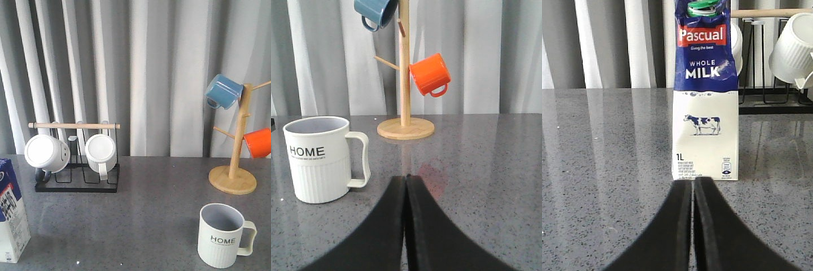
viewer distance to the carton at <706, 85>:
322 millimetres
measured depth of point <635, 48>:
737 millimetres
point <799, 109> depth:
567 millimetres
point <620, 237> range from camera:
298 millimetres
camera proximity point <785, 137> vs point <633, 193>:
Point <633, 193>
